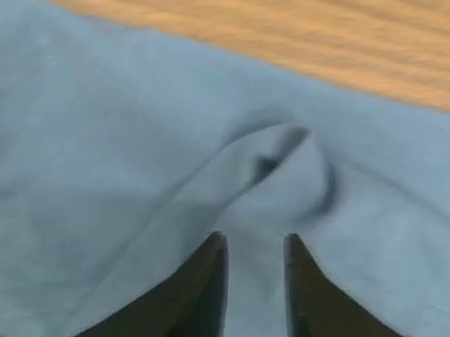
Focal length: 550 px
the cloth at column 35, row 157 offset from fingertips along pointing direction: 3.6 centimeters
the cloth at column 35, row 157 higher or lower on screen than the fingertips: Higher
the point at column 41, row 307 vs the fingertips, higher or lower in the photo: Lower
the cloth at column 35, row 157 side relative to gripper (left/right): Left
